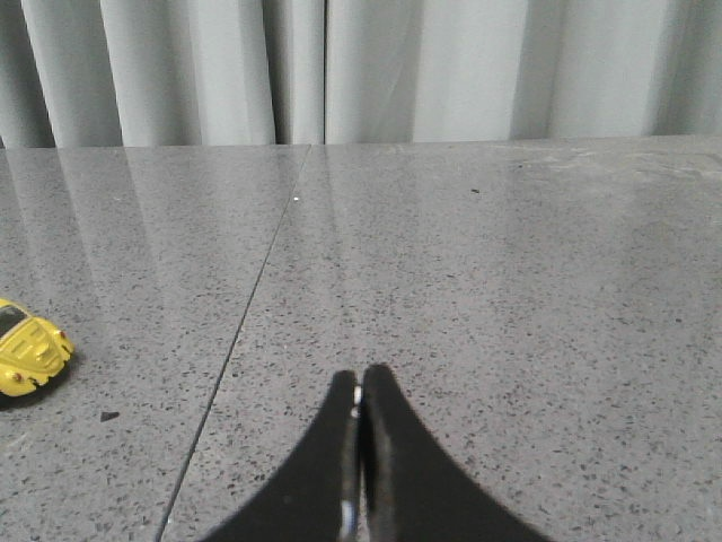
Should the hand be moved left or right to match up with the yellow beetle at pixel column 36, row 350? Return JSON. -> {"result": "left"}
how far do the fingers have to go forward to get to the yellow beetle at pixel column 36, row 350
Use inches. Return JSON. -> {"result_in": 4.9}
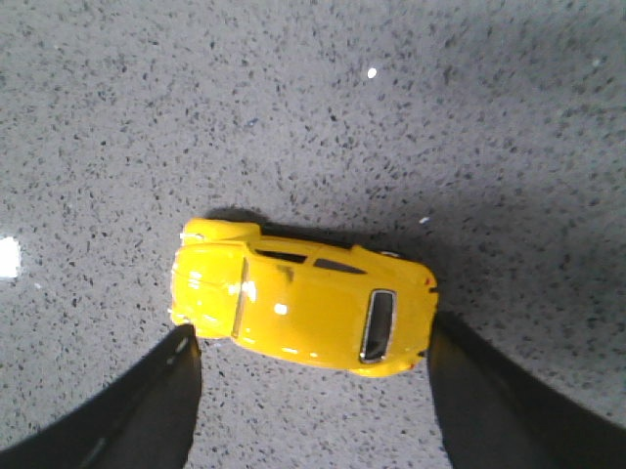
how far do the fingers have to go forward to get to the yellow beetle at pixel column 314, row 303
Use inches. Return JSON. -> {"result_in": 1.9}
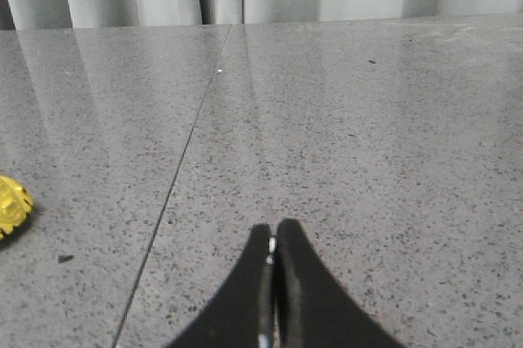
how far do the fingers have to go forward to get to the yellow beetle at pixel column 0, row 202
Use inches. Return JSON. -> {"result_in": 4.9}
